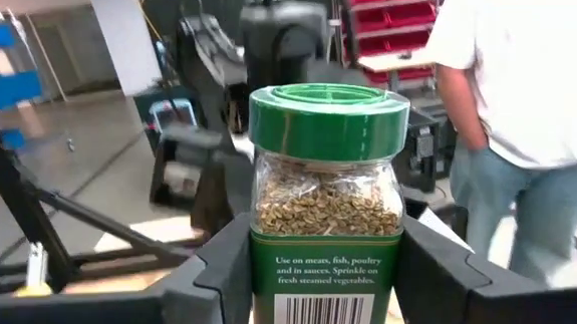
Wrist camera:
The depth of the spot at pixel column 28, row 156 is 400 cm.
Comparing how far the spot at pixel column 475, row 85 and the spot at pixel column 530, row 247 are from the camera, the nearer is the spot at pixel column 475, row 85.
Measured from the camera, the closer of the spot at pixel column 46, row 74 and the spot at pixel column 550, row 240 is the spot at pixel column 550, row 240.
From the lens, the spot at pixel column 428, row 11 is about 382 cm away.
The distance from the spot at pixel column 428, row 11 to the spot at pixel column 111, row 146 is 415 cm.
The spot at pixel column 111, row 146 sits 401 cm from the camera.
